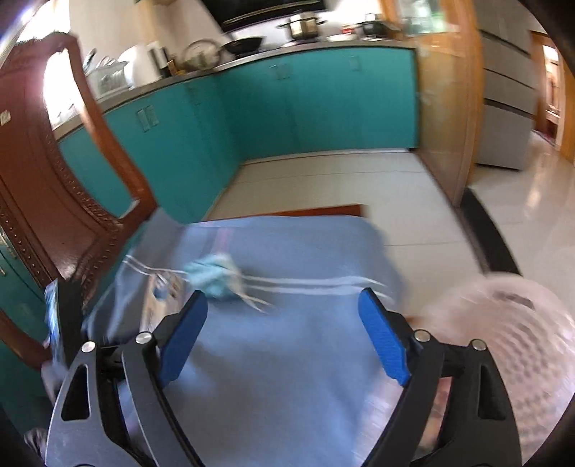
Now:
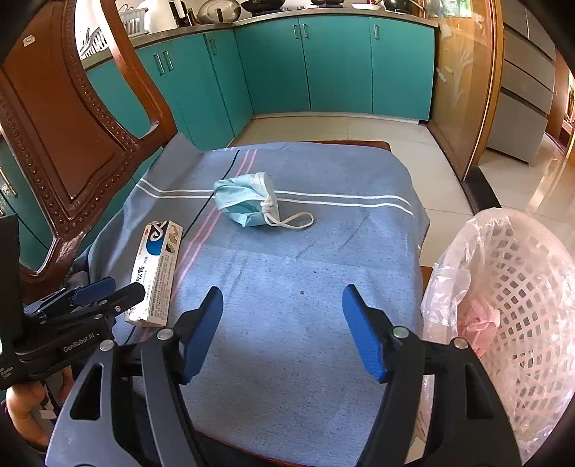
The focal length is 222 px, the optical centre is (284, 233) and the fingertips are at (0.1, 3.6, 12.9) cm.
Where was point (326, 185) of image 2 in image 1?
[292, 268]
